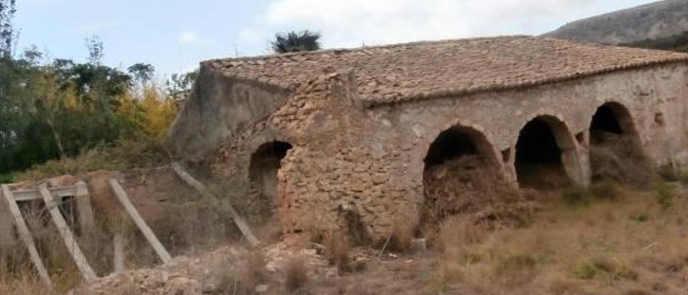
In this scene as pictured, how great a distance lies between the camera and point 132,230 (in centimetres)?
1462

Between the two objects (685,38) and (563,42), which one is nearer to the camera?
(563,42)

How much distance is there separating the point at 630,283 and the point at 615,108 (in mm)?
10020

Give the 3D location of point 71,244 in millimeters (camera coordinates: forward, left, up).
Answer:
(13248, 3899, -1382)

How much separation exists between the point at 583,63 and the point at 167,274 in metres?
10.4

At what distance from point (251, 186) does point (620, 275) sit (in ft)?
24.5

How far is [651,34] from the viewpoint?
5314 centimetres

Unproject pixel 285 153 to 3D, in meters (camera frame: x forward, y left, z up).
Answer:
(16.61, 1.05, -0.12)

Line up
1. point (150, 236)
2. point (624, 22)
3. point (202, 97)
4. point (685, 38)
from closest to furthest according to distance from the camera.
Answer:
point (150, 236) → point (202, 97) → point (685, 38) → point (624, 22)

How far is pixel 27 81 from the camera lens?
22.0 meters

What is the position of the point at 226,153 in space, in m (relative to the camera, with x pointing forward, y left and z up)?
(16.36, 2.09, -0.11)

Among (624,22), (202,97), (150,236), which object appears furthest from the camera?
(624,22)

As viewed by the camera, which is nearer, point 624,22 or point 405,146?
point 405,146

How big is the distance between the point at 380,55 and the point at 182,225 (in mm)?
5348

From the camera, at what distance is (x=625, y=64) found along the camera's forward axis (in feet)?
61.6

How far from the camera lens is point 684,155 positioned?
20.0 meters

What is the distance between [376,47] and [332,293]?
874cm

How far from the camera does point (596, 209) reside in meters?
16.3

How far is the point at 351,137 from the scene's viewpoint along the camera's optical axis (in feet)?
45.5

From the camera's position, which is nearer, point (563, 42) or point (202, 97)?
point (202, 97)

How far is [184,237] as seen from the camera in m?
15.2

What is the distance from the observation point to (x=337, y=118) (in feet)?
45.6

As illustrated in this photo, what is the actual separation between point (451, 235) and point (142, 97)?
1504cm
